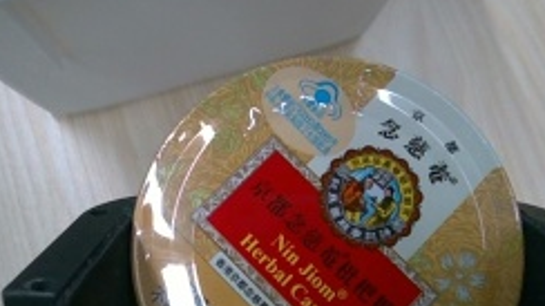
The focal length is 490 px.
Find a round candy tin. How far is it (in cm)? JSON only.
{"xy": [327, 255], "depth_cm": 7.8}
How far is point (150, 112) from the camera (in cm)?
22.0
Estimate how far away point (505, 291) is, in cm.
8.0
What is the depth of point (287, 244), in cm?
7.9
